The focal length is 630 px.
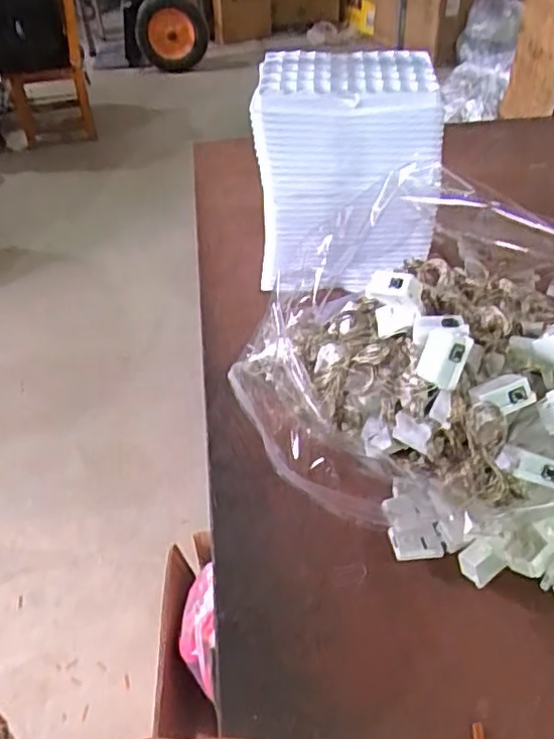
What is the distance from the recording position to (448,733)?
28.7 centimetres

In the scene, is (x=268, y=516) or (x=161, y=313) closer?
(x=268, y=516)

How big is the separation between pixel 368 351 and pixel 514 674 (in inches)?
6.88

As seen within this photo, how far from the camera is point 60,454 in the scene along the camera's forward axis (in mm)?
1386

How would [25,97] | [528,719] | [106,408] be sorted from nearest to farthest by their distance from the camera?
[528,719], [106,408], [25,97]

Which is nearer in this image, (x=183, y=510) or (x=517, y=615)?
(x=517, y=615)

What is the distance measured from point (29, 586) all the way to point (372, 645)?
97.3 centimetres

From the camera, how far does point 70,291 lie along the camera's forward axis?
1.739 meters

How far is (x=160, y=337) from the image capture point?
1.555 m

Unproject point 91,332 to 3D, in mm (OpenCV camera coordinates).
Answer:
(-491, -97, 1665)

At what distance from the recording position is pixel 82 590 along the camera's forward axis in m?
1.072

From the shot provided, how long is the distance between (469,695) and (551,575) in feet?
0.246

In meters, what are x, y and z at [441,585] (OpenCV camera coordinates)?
(0.089, 0.116, 0.339)

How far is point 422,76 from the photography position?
16.62 inches

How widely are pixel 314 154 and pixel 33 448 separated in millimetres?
1158

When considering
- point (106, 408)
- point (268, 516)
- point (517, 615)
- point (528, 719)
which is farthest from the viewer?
point (106, 408)

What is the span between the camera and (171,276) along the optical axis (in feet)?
5.242

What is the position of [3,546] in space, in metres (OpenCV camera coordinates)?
(-0.514, 0.332, 1.186)

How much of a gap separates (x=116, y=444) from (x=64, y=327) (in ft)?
1.414

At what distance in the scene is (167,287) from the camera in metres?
1.597

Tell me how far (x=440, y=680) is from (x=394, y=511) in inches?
3.45

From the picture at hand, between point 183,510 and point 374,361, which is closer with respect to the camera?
point 374,361

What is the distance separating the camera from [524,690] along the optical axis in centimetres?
30.1
